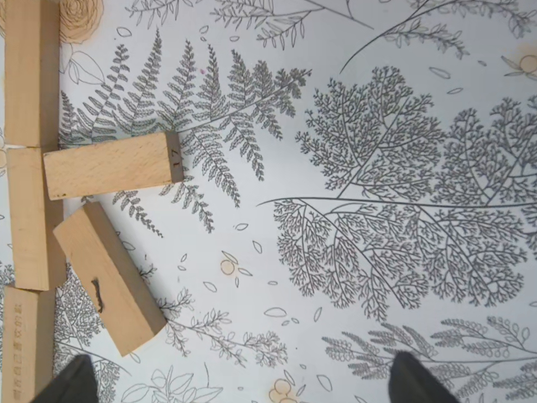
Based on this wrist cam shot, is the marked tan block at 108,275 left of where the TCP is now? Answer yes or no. Yes
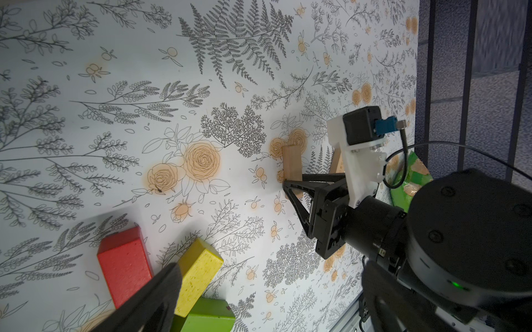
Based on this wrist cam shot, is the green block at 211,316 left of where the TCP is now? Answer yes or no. Yes
